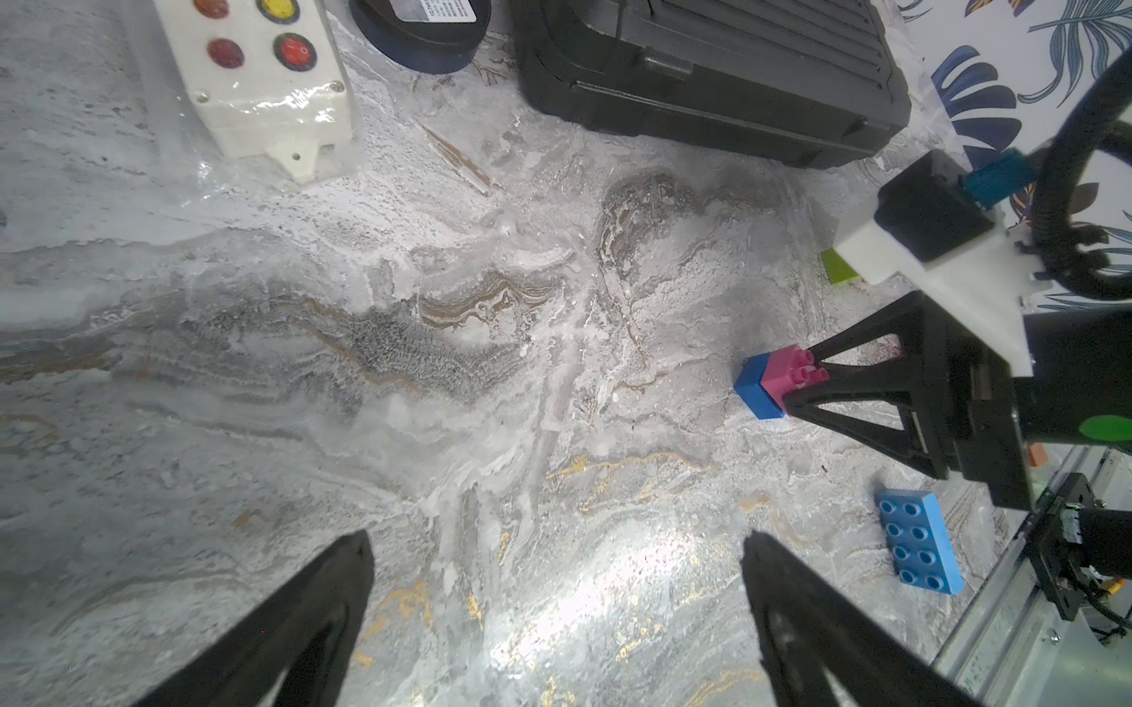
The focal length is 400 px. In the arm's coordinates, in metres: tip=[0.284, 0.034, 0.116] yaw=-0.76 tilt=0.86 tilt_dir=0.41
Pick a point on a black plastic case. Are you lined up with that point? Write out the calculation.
Black plastic case: at (705, 74)
Where the gripper would land if lowered vertically: (465, 513)
Error right in the image: about 0.117 m
Error up in the image: about 0.235 m
Image right, in the arm's axes = (cos(yaw), sin(yaw)) = (cos(-0.76), sin(-0.76)) = (0.725, -0.689)
Image up, in the arm's axes = (-sin(yaw), cos(yaw)) = (0.689, 0.725)
Move = error right * image right + error up * image up = 0.117 * (0.725, -0.689) + 0.235 * (0.689, 0.725) = (0.247, 0.090) m
Target = tip + move = (0.284, 0.034) + (0.247, 0.090) = (0.531, 0.124) m
Distance to move = sqrt(0.247^2 + 0.090^2) = 0.263 m
Lined up (within 0.02 m)? 0.263 >= 0.02, so no
